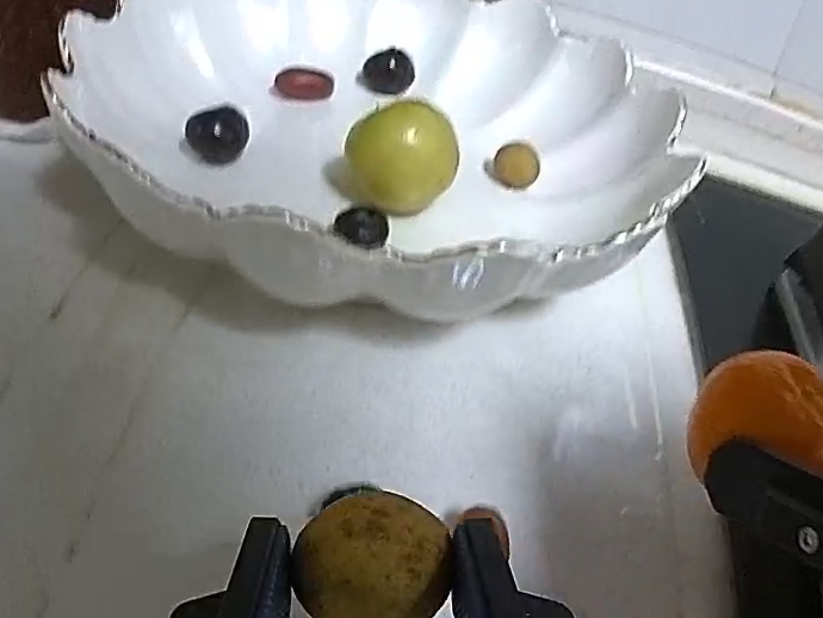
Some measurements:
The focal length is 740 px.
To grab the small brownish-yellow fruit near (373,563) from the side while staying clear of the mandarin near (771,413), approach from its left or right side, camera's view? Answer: Left.
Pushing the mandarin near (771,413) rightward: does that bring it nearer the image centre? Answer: No.
